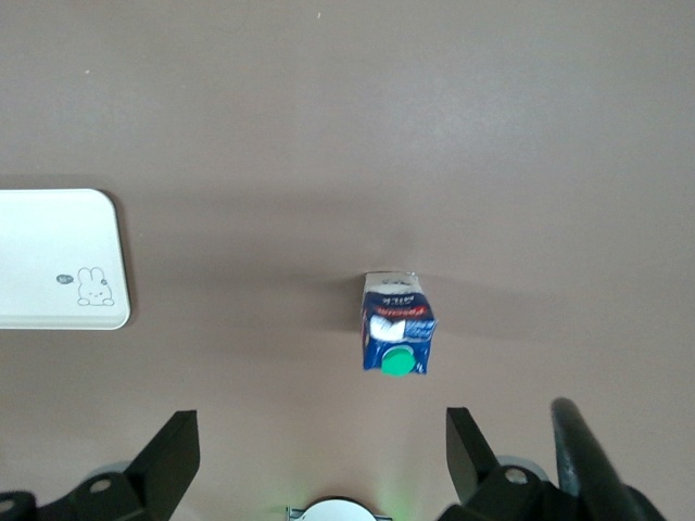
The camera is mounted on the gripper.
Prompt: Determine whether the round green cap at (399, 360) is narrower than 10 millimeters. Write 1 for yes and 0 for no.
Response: 0

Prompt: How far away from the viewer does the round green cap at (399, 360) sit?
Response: The camera is 43.5 centimeters from the round green cap at (399, 360).

